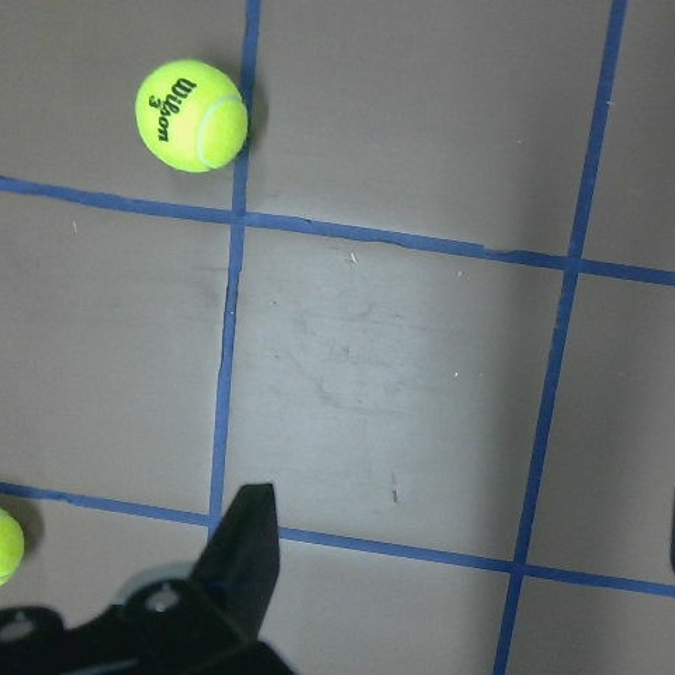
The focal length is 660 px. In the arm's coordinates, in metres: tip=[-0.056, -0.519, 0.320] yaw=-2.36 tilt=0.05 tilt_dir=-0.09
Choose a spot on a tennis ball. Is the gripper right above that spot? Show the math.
Tennis ball: pixel (191, 111)
Going straight down, the gripper lands at: (466, 315)
Gap right in the image ≈ -0.162 m
Gap up in the image ≈ 0.134 m
Image right, in the arm's axes = (cos(yaw), sin(yaw)) = (cos(-2.36), sin(-2.36)) = (-0.710, -0.704)
Image up, in the arm's axes = (-sin(yaw), cos(yaw)) = (0.704, -0.710)
Move = gap right * image right + gap up * image up = -0.162 * (-0.710, -0.704) + 0.134 * (0.704, -0.710) = (0.209, 0.019) m
Goal = tip + move = (-0.056, -0.519) + (0.209, 0.019) = (0.153, -0.500) m
Length of the move = sqrt(0.209^2 + 0.019^2) = 0.210 m
Lined up (within 0.02 m)? 0.210 >= 0.02, so no
